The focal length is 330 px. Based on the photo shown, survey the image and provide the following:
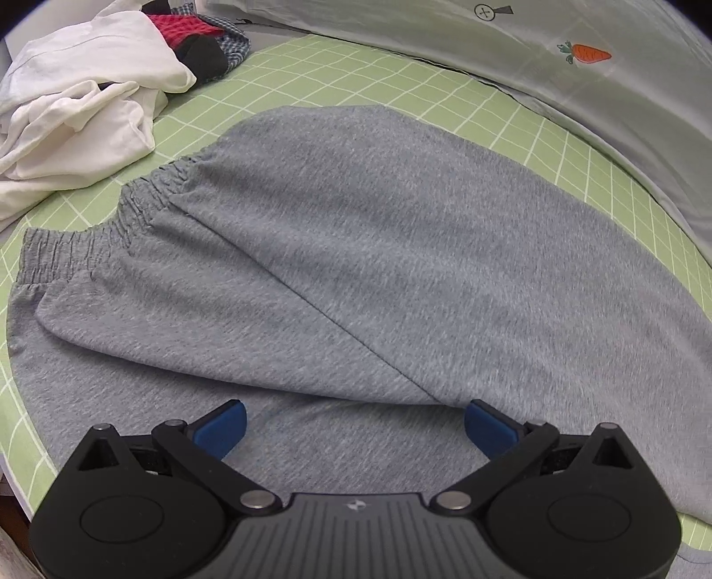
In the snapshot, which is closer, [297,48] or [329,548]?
[329,548]

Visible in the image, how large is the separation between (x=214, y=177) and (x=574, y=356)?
0.841 ft

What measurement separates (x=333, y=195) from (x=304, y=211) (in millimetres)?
20

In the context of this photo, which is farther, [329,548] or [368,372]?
[368,372]

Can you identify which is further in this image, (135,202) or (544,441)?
(135,202)

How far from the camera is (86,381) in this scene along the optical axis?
14.4cm

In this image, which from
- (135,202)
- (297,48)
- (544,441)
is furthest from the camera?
(297,48)

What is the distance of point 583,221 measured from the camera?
0.238m

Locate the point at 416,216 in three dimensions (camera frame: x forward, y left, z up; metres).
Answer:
(0.197, -0.038, 0.068)

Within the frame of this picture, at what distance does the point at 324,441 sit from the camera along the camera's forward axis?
0.153 meters

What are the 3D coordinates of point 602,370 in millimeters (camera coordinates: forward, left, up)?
(182, -170, -31)

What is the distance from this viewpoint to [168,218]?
0.570 feet

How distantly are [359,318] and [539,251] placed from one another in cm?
15.3

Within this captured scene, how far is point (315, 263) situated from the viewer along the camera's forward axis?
0.571 feet

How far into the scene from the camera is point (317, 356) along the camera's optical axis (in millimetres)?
159

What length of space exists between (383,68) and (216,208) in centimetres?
31.8

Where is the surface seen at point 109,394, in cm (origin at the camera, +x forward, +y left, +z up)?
(14.3, 13.4, -3.7)

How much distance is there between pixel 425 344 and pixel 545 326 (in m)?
0.086

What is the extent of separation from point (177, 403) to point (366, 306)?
10.8 cm

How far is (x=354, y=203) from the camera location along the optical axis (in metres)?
0.191

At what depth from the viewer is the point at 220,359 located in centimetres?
15.0

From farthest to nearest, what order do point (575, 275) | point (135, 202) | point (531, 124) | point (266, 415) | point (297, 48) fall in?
1. point (297, 48)
2. point (531, 124)
3. point (575, 275)
4. point (135, 202)
5. point (266, 415)

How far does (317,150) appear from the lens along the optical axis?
0.190 m
